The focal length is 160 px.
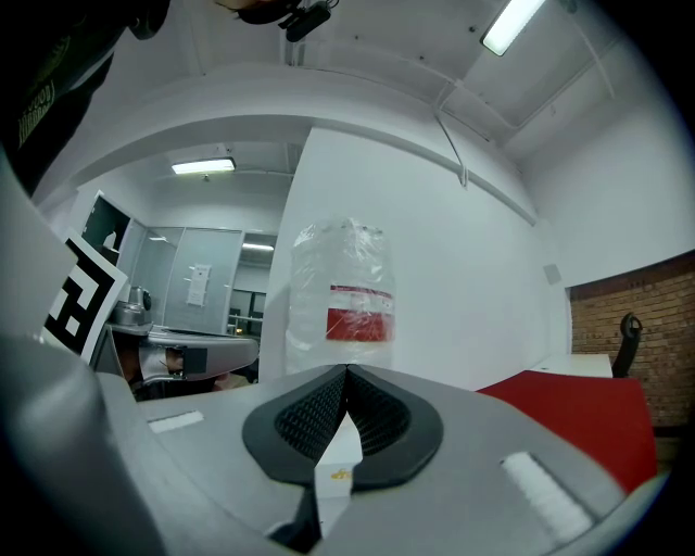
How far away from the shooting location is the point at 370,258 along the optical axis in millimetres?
307

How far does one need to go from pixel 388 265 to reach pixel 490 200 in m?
1.291

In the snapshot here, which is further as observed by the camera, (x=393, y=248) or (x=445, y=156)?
(x=445, y=156)

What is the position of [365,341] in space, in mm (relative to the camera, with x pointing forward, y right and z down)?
(270, 27, 106)

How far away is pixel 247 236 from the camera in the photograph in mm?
2332

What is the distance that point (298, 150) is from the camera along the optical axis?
1.797 m

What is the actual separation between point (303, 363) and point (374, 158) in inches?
37.14

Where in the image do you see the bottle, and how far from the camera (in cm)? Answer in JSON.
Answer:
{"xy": [345, 300], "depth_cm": 28.0}

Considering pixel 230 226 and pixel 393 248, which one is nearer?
pixel 393 248

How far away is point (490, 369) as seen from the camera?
0.650 m

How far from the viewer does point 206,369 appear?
0.286 ft

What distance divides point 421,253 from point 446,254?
0.151 meters

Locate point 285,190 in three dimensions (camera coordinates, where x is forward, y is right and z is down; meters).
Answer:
(2.452, -1.082, -1.496)

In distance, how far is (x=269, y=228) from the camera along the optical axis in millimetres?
2297

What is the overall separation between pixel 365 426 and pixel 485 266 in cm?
103.3

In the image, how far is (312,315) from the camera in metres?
0.287

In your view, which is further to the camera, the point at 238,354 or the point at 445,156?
the point at 445,156

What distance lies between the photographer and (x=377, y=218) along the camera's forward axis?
65.9cm
